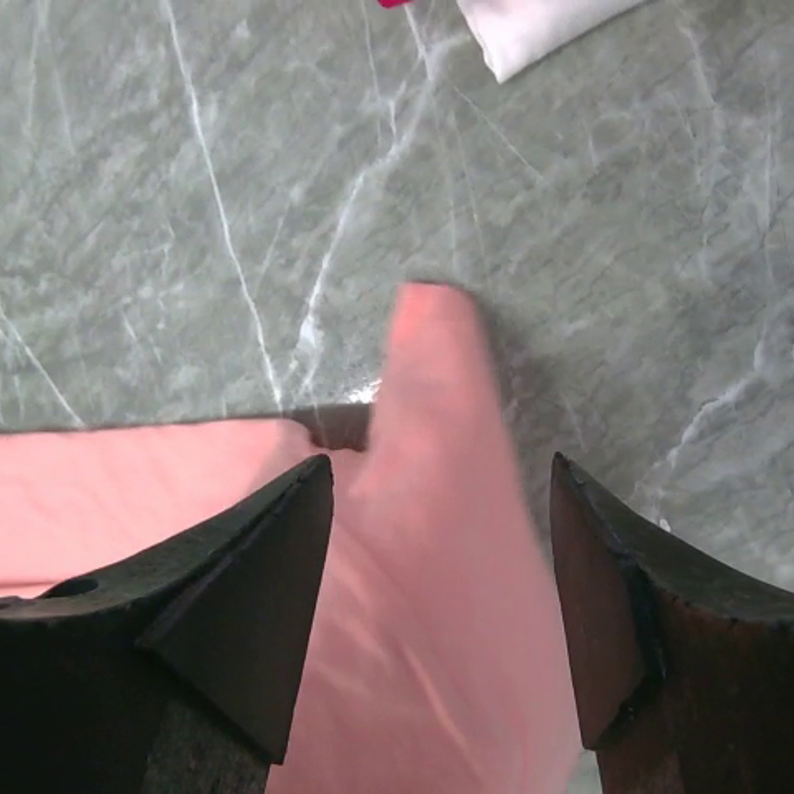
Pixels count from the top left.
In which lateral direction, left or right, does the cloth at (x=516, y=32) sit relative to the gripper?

right

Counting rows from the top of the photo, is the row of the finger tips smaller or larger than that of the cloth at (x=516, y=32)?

larger

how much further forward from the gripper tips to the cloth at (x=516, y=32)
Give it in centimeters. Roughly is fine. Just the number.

19

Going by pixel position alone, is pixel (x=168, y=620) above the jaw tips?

no

